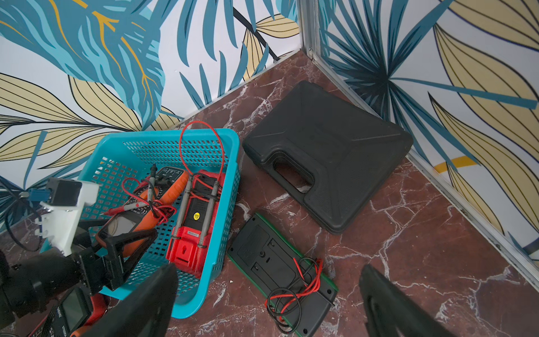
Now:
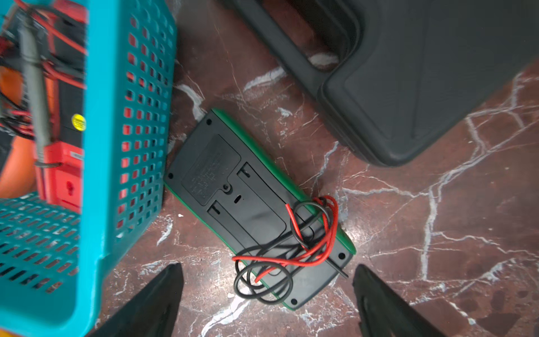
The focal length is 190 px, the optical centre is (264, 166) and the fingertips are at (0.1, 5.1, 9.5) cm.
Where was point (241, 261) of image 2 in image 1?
[271, 300]
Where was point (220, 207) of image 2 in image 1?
[258, 265]
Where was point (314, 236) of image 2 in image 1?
[311, 279]
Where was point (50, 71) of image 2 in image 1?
[193, 194]
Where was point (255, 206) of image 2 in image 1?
[278, 263]
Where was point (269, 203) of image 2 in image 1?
[285, 261]
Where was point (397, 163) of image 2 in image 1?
[338, 229]
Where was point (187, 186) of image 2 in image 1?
[240, 254]
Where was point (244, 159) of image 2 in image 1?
[271, 236]
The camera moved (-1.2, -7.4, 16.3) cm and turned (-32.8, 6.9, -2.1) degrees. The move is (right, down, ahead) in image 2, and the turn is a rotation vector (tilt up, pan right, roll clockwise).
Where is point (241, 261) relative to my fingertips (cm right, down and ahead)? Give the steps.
Match in image 1: (271, 300)
Lens distortion: small
With the camera's turn undone = (271, 300) rotated by (32.8, -6.9, 2.1) degrees = (246, 174)
Disparity in y = 174 - 261 = -87 px
Pixels from centre = 174 - 166 = 8 px
Depth = (focal length * move down - pixels from centre * move ahead) / disparity = (190 * (-7.4) - 8 * 16.3) / (-87) = (-1406 - 130.4) / (-87) = -1536.4 / (-87) = 17.7 cm
Right of the camera ~ -2.2 cm
Down from the camera ~ 8.3 cm
Offset = (right, down, depth) - fingertips = (-2.2, 8.3, 17.7) - (0.1, 5.1, 9.5) = (-2.3, 3.2, 8.2) cm
If I closed now, would that point be between the fingertips? no
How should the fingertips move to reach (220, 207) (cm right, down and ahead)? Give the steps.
Match in image 1: (258, 265)
Lens distortion: small, but non-square pixels can throw off triangulation
Estimated depth ~ 17.2 cm
Right of the camera ~ -4.0 cm
Down from the camera ~ 3.5 cm
Offset = (right, down, depth) - fingertips = (-4.0, 3.5, 17.2) - (0.1, 5.1, 9.5) = (-4.1, -1.6, 7.7) cm
If I closed now, would that point be between the fingertips? no
